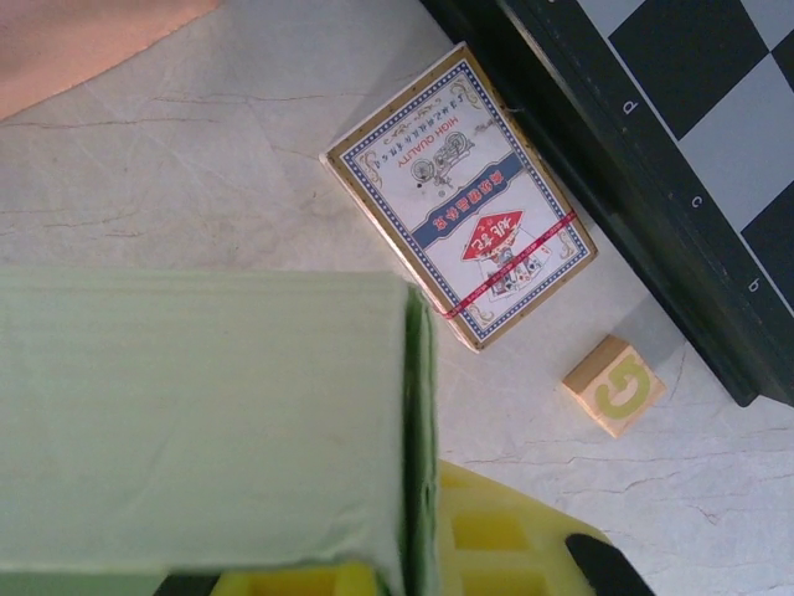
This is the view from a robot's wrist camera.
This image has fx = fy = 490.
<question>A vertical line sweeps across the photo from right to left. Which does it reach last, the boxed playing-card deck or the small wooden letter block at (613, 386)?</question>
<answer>the boxed playing-card deck</answer>
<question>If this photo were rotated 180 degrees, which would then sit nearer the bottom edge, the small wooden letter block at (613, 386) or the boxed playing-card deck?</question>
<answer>the boxed playing-card deck</answer>
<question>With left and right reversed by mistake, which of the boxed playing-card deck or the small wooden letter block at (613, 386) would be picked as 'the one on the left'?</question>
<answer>the small wooden letter block</answer>
